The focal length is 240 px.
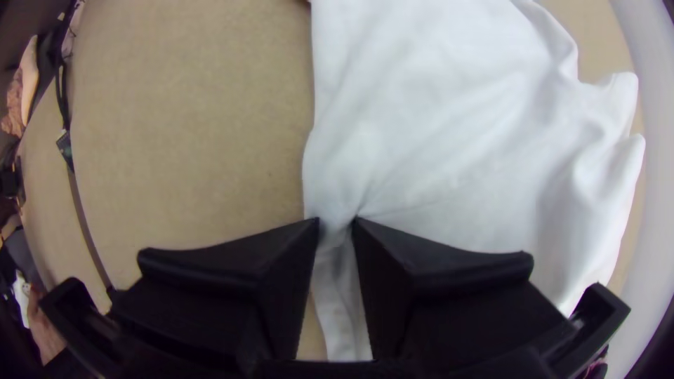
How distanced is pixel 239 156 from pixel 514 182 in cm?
14.9

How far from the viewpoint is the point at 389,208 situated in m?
0.11

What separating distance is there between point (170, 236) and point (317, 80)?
0.406 ft

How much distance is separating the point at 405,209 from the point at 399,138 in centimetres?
3.3

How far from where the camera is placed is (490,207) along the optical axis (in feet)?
0.36

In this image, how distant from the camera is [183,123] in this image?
11.2cm

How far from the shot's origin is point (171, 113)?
11.1 cm

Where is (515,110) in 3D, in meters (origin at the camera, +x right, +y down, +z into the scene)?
(0.097, -0.027, 0.103)

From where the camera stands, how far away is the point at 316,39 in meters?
0.10

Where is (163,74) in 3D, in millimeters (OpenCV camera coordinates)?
(-103, -52, 109)

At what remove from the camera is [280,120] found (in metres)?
0.11

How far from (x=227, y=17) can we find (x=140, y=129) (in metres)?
0.09

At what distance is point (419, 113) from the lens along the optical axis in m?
0.10

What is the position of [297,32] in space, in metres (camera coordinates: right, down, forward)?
(-0.021, -0.066, 0.111)

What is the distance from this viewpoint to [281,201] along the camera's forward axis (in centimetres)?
11.6

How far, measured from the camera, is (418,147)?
0.11 m

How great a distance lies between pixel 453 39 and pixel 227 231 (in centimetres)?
15.5

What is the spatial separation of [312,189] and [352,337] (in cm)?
9.2
